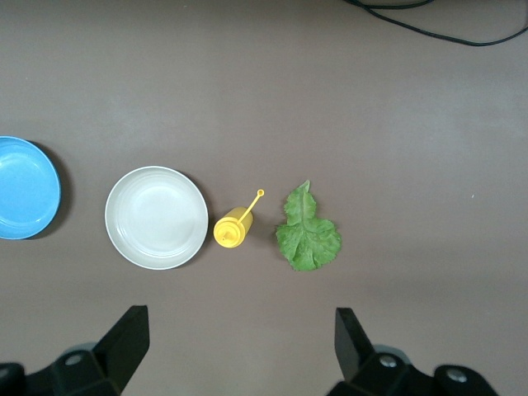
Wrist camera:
### By how much should the gripper move forward to bring its tips level with the yellow squeeze bottle? Use centimeters.
Still 30.2 centimeters.

### aim check on the yellow squeeze bottle, tolerance 2 centimeters
(Y/N)
N

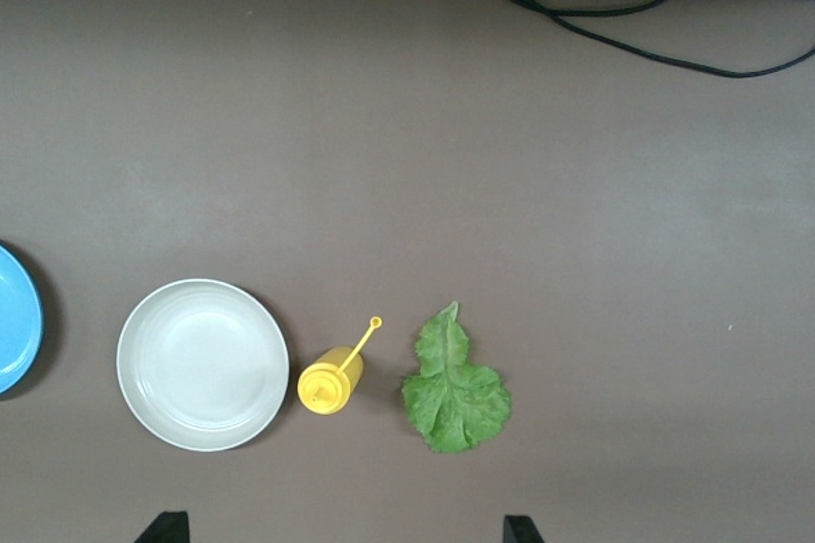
### By how much should the gripper move forward to bring its tips level with the yellow squeeze bottle? Use centimeters.
Still 30.5 centimeters.

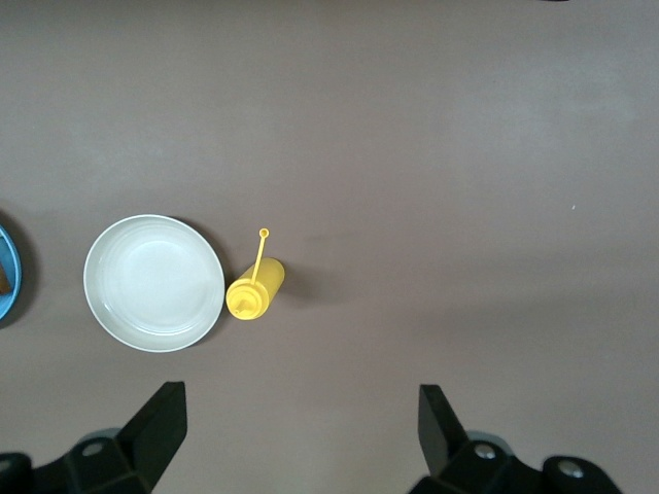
### By how much should the gripper move forward to bring its tips level with the yellow squeeze bottle? Use centimeters.
Still 25.9 centimeters.

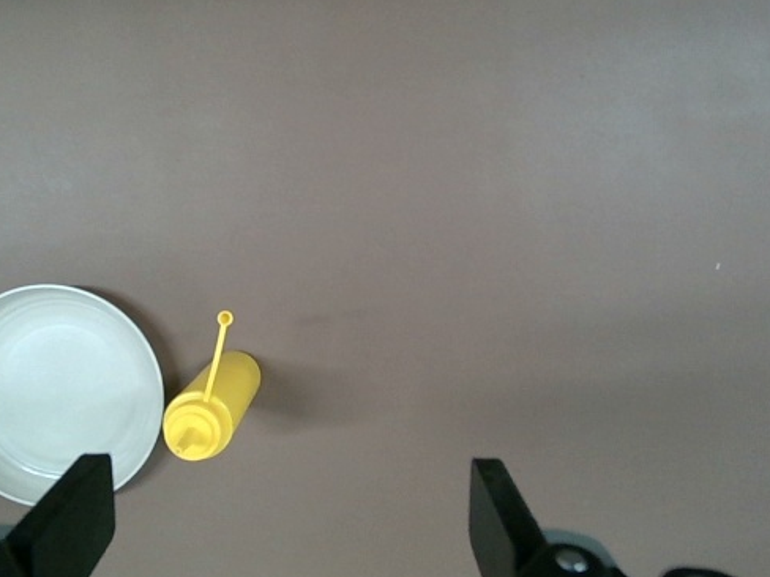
### By how much should the gripper move forward to bring its tips level with the yellow squeeze bottle? Use centimeters.
Still 23.0 centimeters.

